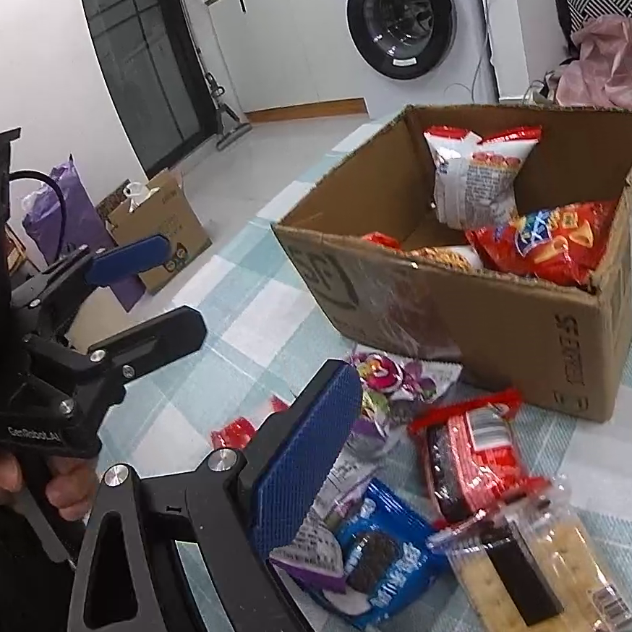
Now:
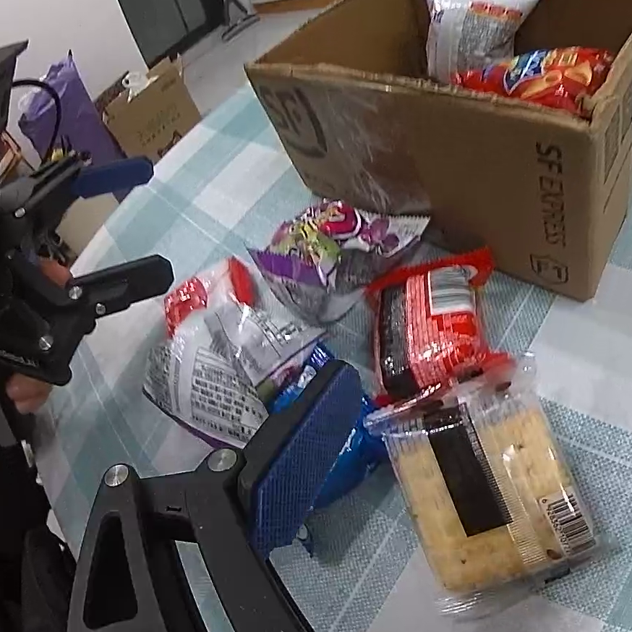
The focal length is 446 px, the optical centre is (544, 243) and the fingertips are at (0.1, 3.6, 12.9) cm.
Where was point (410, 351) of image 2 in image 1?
[461, 483]
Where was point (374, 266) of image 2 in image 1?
[416, 408]
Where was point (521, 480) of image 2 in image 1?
[568, 577]
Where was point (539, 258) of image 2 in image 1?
[562, 393]
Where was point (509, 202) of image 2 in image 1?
[533, 354]
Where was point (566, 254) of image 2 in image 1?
[585, 389]
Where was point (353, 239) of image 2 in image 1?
[398, 391]
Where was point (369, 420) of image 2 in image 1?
[430, 542]
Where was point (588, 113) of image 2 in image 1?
[596, 290]
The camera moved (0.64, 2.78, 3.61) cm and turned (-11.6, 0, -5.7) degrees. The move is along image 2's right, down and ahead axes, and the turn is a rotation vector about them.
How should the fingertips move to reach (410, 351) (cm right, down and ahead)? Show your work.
Match in image 1: (461, 483)
Lens distortion: too large to triangulate
Depth by eye: about 18.4 cm
Right of the camera: about -5.9 cm
Down from the camera: about 4.7 cm
Offset = (right, down, depth) - fingertips = (-5.9, 4.7, 18.4) - (0.1, 3.6, 12.9) = (-6.0, 1.1, 5.5) cm
Between the fingers? no
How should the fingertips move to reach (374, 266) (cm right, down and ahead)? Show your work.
Match in image 1: (416, 408)
Lens distortion: too large to triangulate
Depth by eye: about 21.9 cm
Right of the camera: about -8.8 cm
Down from the camera: about 1.2 cm
Offset = (right, down, depth) - fingertips = (-8.8, 1.2, 21.9) - (0.1, 3.6, 12.9) = (-8.9, -2.4, 9.0) cm
Between the fingers? no
